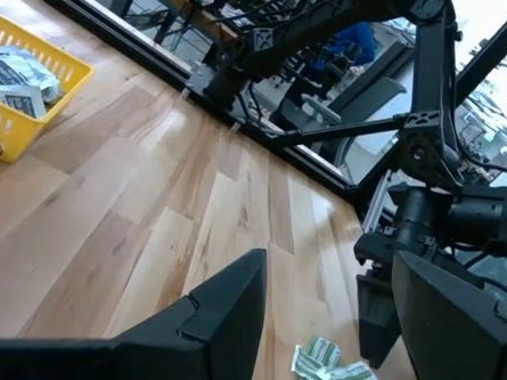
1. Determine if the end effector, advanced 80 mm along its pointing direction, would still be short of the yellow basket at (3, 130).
yep
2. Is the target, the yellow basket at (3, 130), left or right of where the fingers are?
left
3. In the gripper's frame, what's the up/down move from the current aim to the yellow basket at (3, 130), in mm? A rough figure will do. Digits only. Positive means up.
+15
